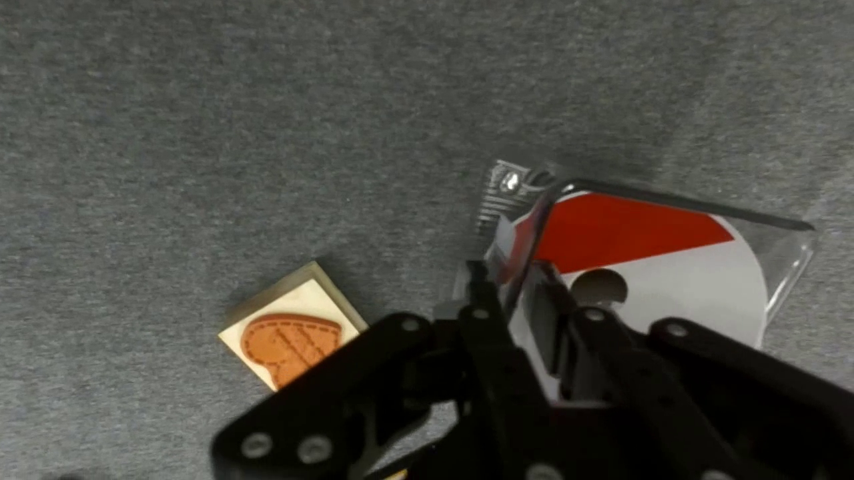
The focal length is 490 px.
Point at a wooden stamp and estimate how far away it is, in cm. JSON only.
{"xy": [297, 321], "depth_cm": 21.1}
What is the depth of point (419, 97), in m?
0.198
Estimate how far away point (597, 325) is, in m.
0.124
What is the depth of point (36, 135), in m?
0.184
